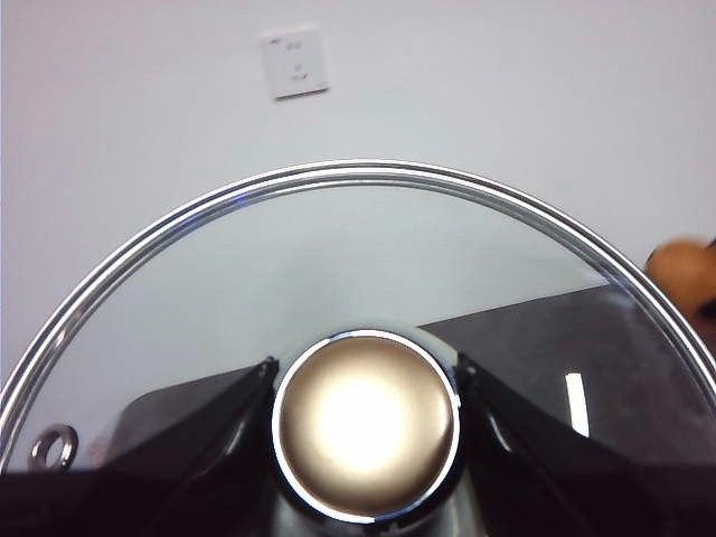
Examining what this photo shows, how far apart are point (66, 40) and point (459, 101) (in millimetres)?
546

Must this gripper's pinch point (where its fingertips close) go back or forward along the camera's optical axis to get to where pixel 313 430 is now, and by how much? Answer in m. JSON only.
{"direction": "back", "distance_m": 0.031}

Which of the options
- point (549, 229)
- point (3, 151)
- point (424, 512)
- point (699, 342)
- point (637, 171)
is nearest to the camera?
point (424, 512)

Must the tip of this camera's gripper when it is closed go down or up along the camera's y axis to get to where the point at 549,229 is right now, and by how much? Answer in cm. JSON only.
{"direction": "up", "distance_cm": 4.2}

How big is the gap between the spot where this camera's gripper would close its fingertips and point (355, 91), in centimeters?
65.0

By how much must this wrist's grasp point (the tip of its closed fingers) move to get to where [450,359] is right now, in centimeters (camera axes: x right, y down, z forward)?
(11.2, 9.4, 54.7)

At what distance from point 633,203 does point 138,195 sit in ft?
2.398

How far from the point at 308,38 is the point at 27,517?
74.8 centimetres

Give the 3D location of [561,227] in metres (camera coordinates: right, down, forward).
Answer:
(0.073, -0.016, 0.191)

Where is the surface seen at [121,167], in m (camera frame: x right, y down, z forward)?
(-0.339, -0.141, 0.707)

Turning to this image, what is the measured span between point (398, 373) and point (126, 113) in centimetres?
71.8

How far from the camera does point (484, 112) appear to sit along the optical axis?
2.439 feet

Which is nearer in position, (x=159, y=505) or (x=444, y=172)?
(x=159, y=505)

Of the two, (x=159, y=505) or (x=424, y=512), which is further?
(x=424, y=512)

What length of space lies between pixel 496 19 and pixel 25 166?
69.5 centimetres

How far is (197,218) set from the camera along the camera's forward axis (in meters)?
0.186

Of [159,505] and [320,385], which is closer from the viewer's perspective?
[159,505]

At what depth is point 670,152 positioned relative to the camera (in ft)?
2.530

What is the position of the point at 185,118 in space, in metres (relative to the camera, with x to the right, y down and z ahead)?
(-0.249, -0.208, 0.701)

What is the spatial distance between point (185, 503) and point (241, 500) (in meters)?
0.025

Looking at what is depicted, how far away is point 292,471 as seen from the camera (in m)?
0.098

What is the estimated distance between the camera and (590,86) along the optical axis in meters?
0.752

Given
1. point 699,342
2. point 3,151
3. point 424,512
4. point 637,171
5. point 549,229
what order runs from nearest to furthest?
point 424,512 < point 699,342 < point 549,229 < point 3,151 < point 637,171

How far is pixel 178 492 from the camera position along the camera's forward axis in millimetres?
73

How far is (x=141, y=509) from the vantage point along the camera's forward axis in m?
0.064

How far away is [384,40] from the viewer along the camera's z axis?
72.1 centimetres

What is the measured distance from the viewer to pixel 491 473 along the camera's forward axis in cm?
10.0
